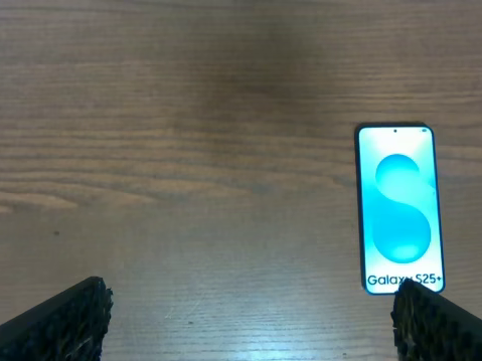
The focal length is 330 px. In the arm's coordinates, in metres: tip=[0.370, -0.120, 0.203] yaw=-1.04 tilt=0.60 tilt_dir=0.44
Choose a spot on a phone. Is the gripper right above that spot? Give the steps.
Phone: pixel (398, 204)
Where the gripper would land: (240, 250)
Error right in the image ≈ 0.147 m
Error up in the image ≈ 0.043 m
Image right, in the arm's axes = (cos(yaw), sin(yaw)) = (cos(-1.04), sin(-1.04)) = (0.506, -0.862)
Image up, in the arm's axes = (-sin(yaw), cos(yaw)) = (0.862, 0.506)
Move = error right · image right + error up · image up = 0.147 · (0.506, -0.862) + 0.043 · (0.862, 0.506) = (0.111, -0.105) m
New position = tip + move = (0.370, -0.120) + (0.111, -0.105) = (0.481, -0.225) m
Length of the move = √(0.111² + (-0.105)²) = 0.153 m
Lined up (within 0.02 m)? 0.153 ≥ 0.02, so no
